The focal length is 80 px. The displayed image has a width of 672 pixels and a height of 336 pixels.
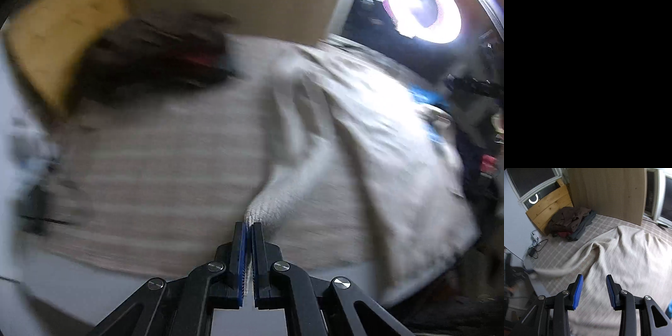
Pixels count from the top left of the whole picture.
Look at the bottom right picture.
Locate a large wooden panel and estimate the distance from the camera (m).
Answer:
[607, 191], 0.376 m

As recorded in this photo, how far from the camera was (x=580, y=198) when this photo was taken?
0.539 meters

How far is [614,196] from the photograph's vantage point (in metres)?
0.377

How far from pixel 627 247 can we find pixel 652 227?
22.8cm

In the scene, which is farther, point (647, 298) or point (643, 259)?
point (643, 259)

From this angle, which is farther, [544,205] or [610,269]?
[544,205]

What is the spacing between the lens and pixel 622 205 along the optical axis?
382 millimetres

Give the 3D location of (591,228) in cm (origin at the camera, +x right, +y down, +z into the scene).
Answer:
(2.1, -13.4, 46.6)

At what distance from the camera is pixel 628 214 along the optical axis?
39.0 centimetres

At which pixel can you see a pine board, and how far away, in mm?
(549,207), 522 mm

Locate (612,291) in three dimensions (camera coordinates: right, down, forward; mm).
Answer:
(25, 40, 76)

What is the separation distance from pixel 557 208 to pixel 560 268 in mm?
477

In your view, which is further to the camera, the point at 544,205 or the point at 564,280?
the point at 544,205

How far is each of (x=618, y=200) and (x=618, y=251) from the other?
295 mm

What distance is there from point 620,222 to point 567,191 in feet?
1.648

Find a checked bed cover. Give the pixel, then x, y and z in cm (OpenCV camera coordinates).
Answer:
(561, 251), at (-14.2, -0.3, 44.1)

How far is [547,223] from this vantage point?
1.868ft

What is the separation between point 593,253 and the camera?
36.4 centimetres

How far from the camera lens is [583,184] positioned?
43.6 cm

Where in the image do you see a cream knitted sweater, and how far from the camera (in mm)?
(632, 254), 300 mm

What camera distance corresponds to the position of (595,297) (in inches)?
10.21
